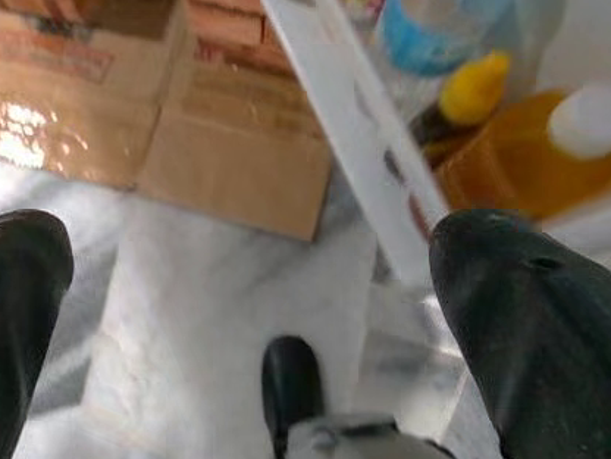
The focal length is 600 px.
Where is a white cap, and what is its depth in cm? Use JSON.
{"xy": [597, 121], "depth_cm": 25.1}
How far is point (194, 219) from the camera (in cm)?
76.1
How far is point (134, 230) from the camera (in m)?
0.77
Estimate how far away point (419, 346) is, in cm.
70.6
